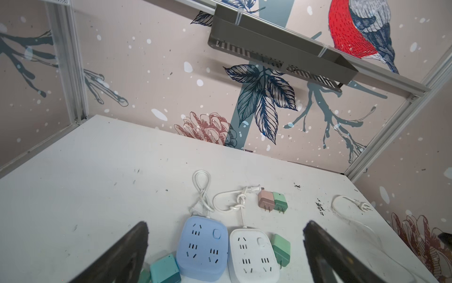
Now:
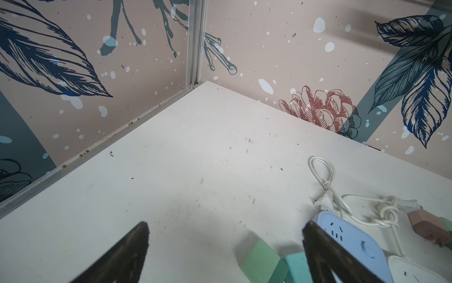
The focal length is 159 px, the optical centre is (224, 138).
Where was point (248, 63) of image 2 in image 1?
[138, 95]
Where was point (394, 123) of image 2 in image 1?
[255, 132]
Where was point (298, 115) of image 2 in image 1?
[192, 135]
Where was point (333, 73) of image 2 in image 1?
[208, 101]
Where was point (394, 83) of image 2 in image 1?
[246, 106]
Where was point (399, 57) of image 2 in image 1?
[243, 89]
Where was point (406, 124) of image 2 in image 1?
[261, 131]
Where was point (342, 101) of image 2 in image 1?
[220, 120]
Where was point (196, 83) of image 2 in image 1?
[84, 117]
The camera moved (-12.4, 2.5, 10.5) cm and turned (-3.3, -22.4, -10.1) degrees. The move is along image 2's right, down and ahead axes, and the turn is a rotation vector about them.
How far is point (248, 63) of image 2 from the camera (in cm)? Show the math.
Same point in image 1: (138, 95)
Lens distortion: small, but non-square pixels can throw off triangulation
Depth ~ 53.7 cm
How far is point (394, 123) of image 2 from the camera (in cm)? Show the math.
Same point in image 1: (255, 132)
Lens distortion: small
Corrected for the turn = (255, 132) rotated by (3.3, 22.4, 10.1) degrees = (330, 134)
Disparity in x = 330 - 394 = -64 px
Pixels from centre = 330 - 224 = 106 px
Depth = (focal length * move right - pixels from centre * move ahead) / disparity = (159 * (-12.4) - 106 * 10.5) / (-64) = (-1971.6 - 1113) / (-64) = -3084.6 / (-64) = 48.2 cm
